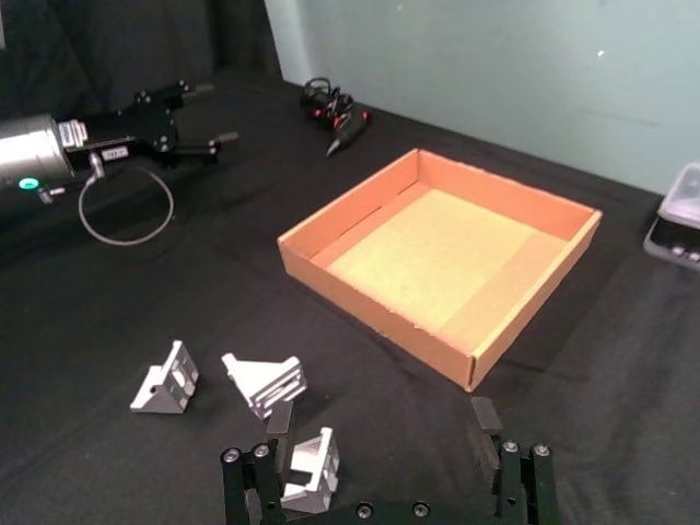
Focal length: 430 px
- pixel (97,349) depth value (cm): 35
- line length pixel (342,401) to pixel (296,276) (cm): 13
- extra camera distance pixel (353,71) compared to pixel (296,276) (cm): 65
